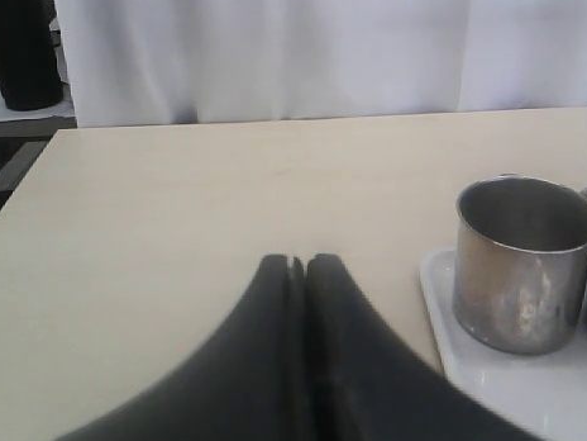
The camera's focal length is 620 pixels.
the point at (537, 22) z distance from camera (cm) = 63
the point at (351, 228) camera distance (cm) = 51
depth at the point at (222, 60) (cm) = 65
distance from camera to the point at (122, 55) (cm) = 65
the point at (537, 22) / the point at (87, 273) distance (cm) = 49
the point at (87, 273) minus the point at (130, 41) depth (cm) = -16
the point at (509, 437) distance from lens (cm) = 6
